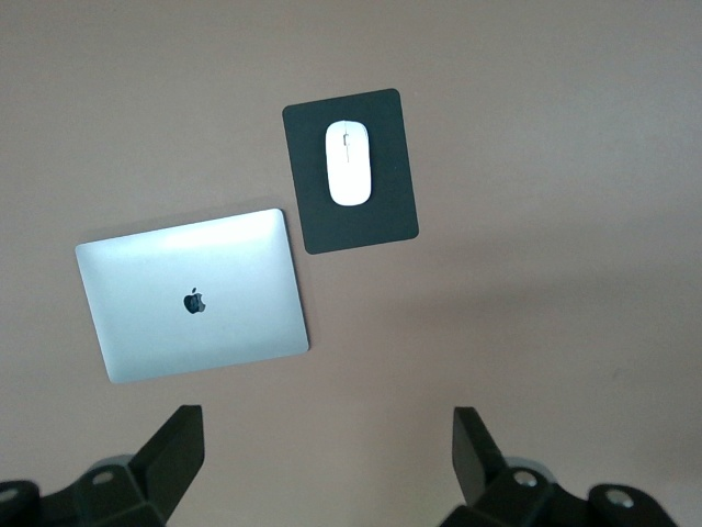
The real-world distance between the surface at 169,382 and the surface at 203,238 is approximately 224 mm.
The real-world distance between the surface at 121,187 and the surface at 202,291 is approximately 185 mm.
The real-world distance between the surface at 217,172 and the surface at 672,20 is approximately 653 mm.
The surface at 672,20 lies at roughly 571 mm from the camera.
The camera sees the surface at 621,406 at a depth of 639 mm.
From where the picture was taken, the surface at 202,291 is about 608 mm away.
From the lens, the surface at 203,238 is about 598 mm away.
